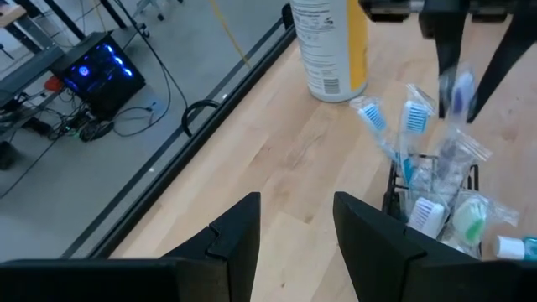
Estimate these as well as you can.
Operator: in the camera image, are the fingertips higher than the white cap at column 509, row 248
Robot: yes
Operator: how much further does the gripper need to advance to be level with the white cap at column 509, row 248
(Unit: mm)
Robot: 127 mm
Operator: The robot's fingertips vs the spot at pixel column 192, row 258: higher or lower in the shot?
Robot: higher
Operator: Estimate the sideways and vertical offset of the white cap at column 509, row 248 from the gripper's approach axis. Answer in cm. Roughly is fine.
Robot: right 23 cm and down 13 cm
